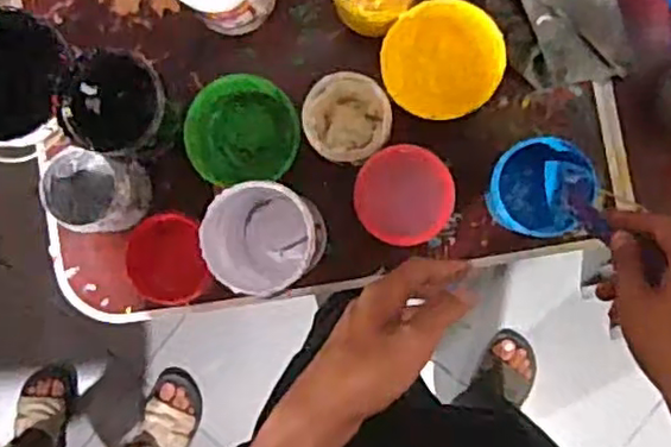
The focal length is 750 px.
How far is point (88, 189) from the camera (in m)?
0.713
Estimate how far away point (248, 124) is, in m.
0.724
